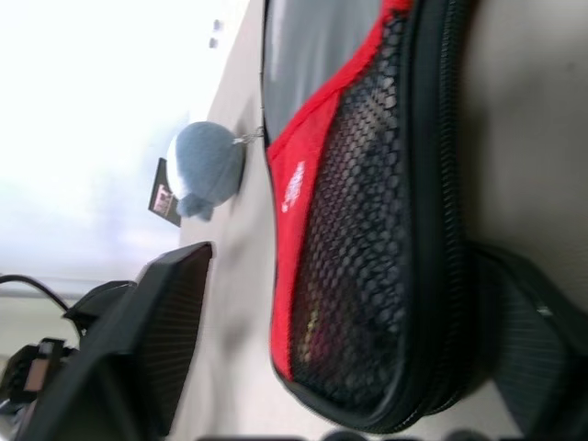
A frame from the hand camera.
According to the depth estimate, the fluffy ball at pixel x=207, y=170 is 32.3 centimeters from the camera.
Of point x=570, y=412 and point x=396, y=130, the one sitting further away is point x=396, y=130.
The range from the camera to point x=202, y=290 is 9.5 centimeters.
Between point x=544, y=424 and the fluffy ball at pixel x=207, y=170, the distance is 29.3 centimeters.
